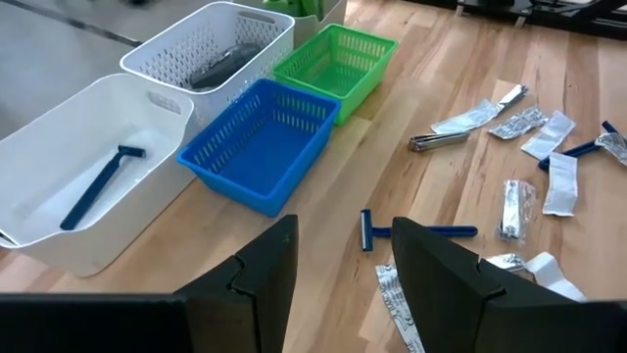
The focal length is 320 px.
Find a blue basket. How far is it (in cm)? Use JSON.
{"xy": [251, 156], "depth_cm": 38.1}
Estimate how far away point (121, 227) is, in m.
0.296
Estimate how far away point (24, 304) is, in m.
0.034
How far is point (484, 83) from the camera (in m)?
0.467
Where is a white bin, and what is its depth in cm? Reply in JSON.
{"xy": [124, 112], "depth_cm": 38.9}
